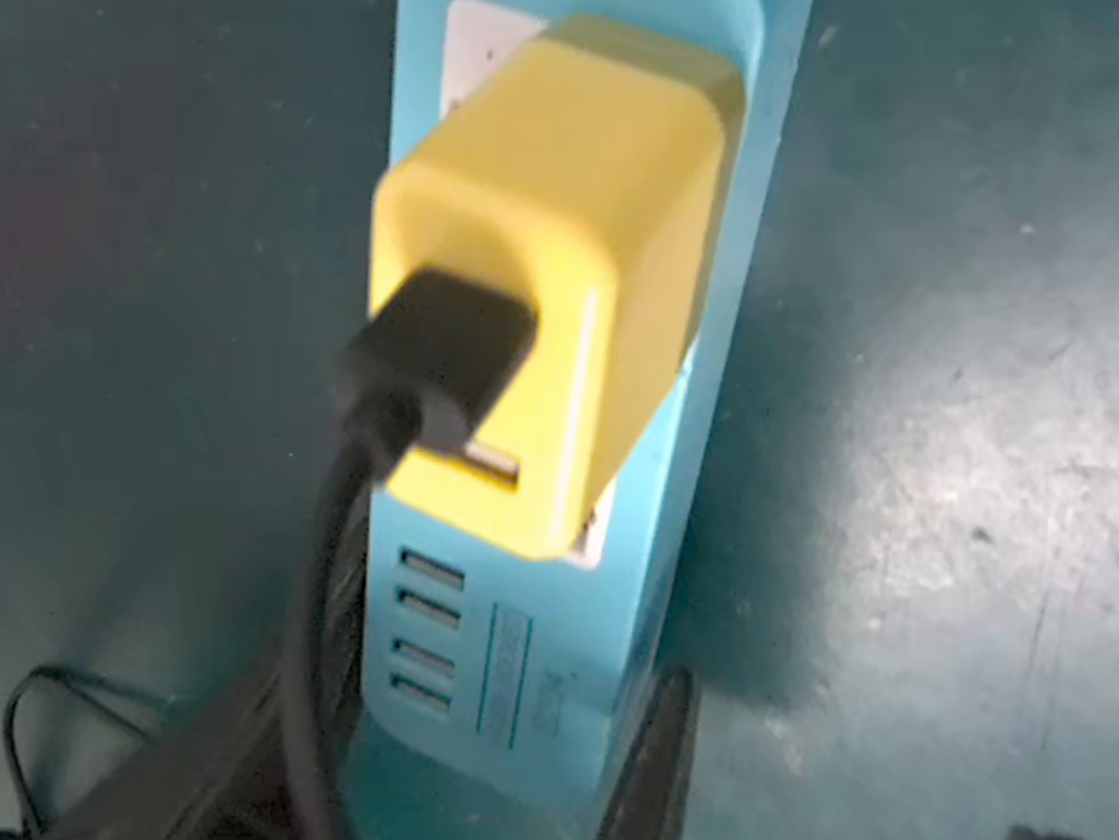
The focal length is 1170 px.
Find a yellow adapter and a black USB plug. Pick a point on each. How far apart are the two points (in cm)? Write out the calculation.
Yellow adapter: at (556, 238), depth ≈ 11.4 cm
Black USB plug: at (440, 342), depth ≈ 11.4 cm
Offset in the image plane ≈ 1.5 cm
Depth offset = 11.4 − 11.4 = 0.0 cm
Total distance = √(offset in the image plane² + depth offset²) = √(1.5² + 0.0²) = 1.5 cm
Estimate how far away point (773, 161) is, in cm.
16.7
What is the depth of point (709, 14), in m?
0.137
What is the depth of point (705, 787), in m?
0.240
